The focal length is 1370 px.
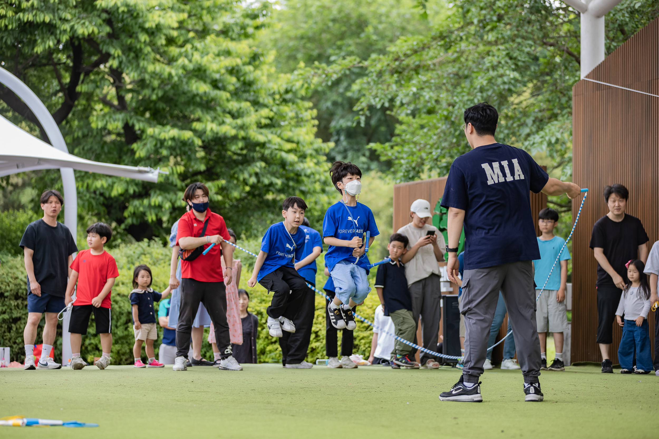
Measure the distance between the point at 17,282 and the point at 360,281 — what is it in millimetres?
7797

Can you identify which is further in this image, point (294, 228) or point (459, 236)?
point (294, 228)

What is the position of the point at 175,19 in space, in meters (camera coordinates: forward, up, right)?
(32.12, 4.68, -3.61)

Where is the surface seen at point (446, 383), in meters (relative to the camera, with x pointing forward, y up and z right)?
(11.12, -1.33, 0.95)

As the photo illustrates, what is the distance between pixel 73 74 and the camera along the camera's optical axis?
34125 mm

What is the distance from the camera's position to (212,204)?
119 ft

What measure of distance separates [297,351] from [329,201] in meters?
24.2

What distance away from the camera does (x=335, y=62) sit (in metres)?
35.3

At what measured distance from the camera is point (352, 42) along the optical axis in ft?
182

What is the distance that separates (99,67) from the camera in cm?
3459

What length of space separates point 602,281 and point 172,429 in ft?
31.3

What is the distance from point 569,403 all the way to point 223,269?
27.2 ft

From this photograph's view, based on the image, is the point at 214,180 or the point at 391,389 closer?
the point at 391,389

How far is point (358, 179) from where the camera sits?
13.6 meters

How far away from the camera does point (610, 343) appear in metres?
14.7

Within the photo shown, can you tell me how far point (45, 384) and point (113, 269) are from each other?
4341 mm

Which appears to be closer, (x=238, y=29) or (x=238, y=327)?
(x=238, y=327)

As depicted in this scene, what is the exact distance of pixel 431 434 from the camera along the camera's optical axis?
604cm

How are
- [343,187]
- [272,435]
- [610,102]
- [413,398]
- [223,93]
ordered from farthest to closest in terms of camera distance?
[223,93] → [610,102] → [343,187] → [413,398] → [272,435]

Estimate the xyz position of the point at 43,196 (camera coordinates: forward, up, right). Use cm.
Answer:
(1437, 24, -300)

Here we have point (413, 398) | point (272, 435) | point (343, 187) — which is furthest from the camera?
point (343, 187)

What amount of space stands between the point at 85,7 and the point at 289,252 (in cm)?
1905

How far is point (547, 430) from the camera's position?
6.19 metres
